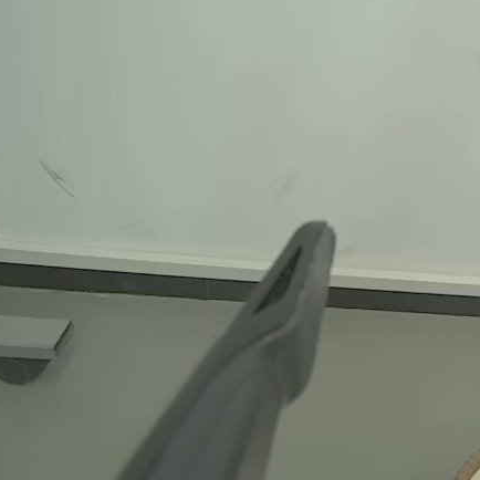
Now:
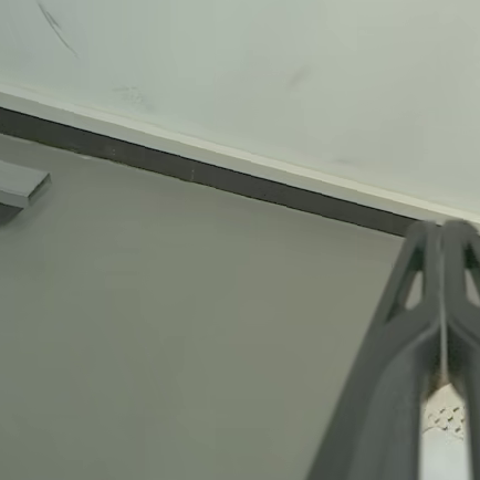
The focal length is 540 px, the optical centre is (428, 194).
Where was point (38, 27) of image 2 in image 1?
[42, 183]
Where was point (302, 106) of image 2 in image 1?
[300, 208]
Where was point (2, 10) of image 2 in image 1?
[8, 174]
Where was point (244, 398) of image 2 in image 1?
out of view
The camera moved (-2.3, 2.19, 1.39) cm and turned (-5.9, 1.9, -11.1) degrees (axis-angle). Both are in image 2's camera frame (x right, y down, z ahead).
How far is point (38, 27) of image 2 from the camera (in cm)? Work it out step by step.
In image 1: (42, 183)
Lens distortion: too large to triangulate
Depth: about 59.6 cm
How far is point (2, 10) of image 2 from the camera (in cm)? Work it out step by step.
In image 1: (8, 174)
Lens distortion: too large to triangulate
Depth: about 58.5 cm
